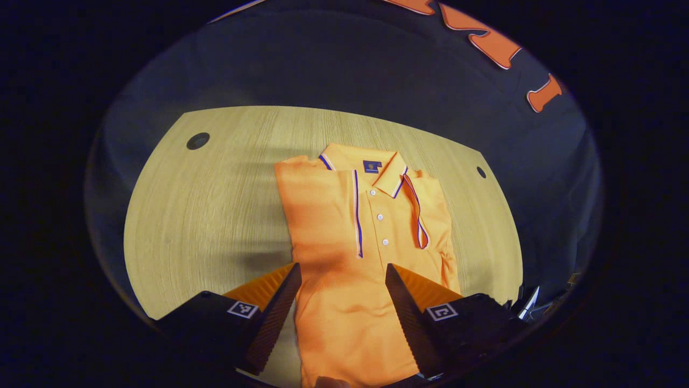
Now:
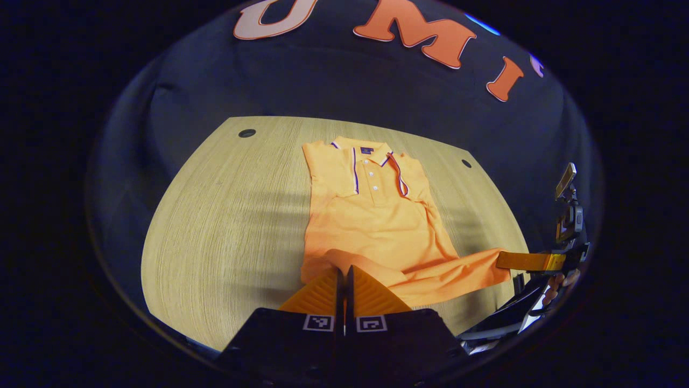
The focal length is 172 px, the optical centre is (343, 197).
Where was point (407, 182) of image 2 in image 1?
[426, 225]
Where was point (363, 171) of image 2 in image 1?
[369, 213]
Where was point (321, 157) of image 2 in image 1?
[305, 190]
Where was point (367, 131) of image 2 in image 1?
[370, 127]
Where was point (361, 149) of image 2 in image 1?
[365, 164]
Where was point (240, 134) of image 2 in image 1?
[189, 144]
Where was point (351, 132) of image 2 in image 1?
[348, 131]
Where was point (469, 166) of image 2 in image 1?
[484, 175]
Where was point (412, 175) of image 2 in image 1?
[432, 211]
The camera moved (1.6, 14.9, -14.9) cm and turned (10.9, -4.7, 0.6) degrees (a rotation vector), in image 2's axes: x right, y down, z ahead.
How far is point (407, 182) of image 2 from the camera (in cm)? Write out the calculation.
In image 1: (426, 225)
Lens distortion: too large to triangulate
Depth: about 40.0 cm
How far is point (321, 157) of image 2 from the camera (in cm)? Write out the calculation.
In image 1: (305, 190)
Lens distortion: too large to triangulate
Depth: about 41.4 cm
